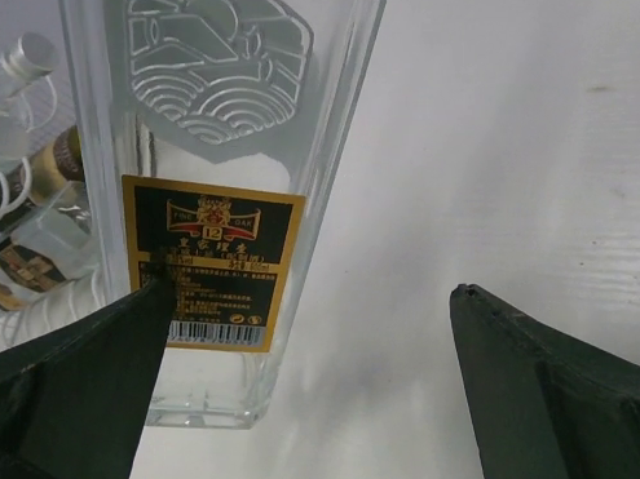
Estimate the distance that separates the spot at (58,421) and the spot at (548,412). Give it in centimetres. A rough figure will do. 9
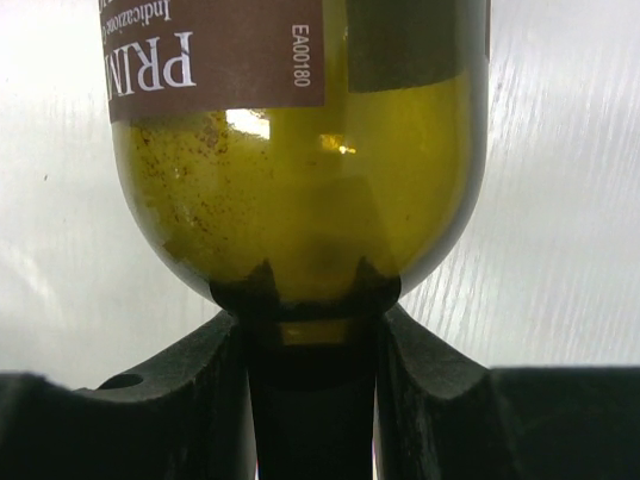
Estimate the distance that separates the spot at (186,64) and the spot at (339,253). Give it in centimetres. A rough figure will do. 4
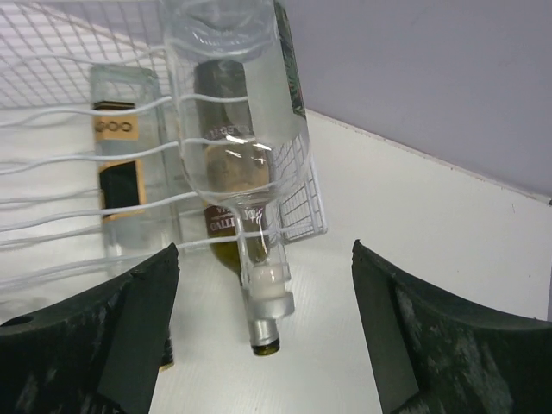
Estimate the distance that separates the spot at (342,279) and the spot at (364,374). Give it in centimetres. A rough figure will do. 11
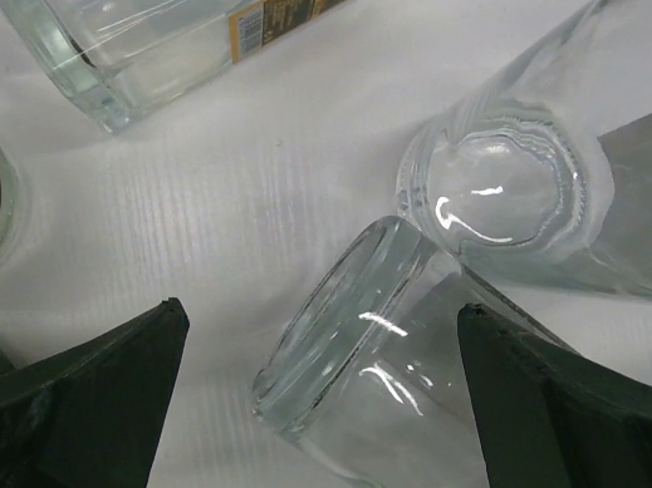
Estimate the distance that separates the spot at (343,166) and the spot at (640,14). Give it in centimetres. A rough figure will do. 14
